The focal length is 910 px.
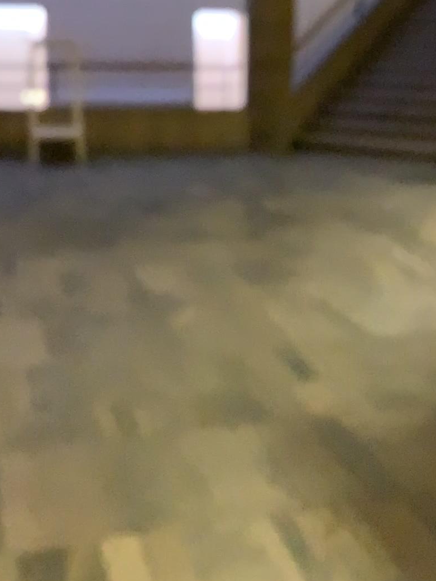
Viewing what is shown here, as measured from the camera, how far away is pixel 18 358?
3.85 meters

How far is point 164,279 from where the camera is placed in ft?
16.2

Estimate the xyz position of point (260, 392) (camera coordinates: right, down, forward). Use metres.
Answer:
(0.17, 0.39, 3.56)

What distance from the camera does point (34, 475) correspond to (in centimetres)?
288

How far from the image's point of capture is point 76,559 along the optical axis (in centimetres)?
243

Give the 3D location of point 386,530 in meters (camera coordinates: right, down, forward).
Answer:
(0.48, 0.67, 2.58)

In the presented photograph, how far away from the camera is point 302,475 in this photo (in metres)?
2.90

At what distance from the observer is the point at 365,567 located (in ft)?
7.90

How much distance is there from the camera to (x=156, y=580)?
2.35 m

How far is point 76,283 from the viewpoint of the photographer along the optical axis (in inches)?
191

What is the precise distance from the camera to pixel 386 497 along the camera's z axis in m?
2.77

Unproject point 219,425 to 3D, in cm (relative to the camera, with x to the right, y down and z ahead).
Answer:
(0, 48, 326)
